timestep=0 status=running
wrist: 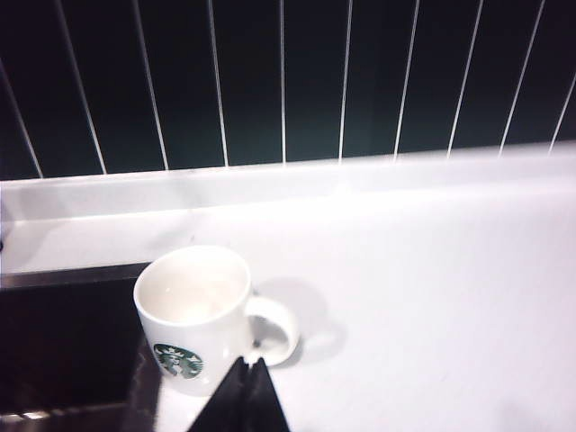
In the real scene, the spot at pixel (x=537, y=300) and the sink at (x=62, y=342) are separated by 20.3 inches, point to point.
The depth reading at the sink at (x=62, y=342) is 18.6 inches.
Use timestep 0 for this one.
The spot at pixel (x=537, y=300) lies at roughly 16.2 inches from the camera.
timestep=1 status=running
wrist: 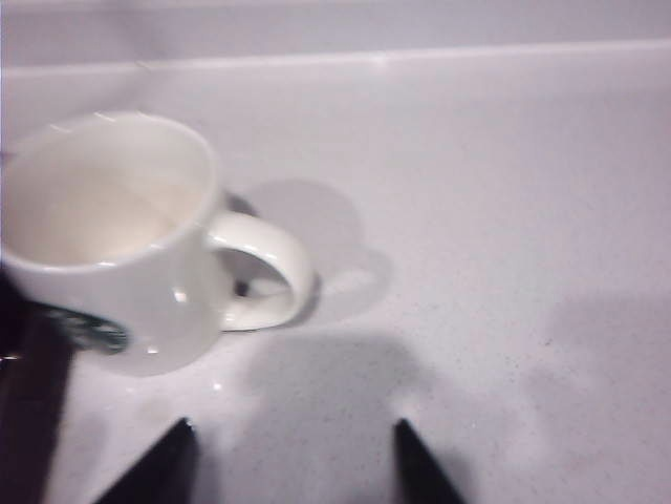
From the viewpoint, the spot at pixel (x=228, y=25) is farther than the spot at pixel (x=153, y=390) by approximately 6.4 inches.
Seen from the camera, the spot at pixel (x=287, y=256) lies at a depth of 7.2 inches.
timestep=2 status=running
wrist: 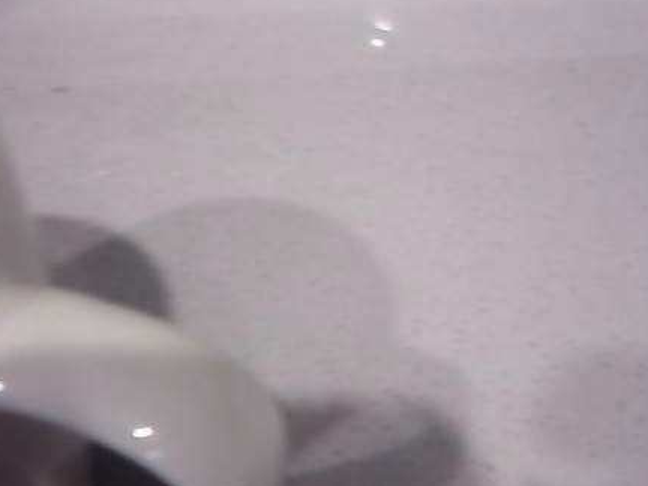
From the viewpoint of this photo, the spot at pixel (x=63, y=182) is 8.7 inches away.
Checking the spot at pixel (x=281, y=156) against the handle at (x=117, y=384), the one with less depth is the handle at (x=117, y=384).
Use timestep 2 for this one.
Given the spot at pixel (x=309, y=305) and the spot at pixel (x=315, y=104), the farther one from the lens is the spot at pixel (x=315, y=104).
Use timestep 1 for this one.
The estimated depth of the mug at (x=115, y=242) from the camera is 8.7 inches.
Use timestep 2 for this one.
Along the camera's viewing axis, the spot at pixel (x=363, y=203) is 8.6 inches out.
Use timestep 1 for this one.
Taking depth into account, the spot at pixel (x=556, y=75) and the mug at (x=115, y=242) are 14.9 inches apart.
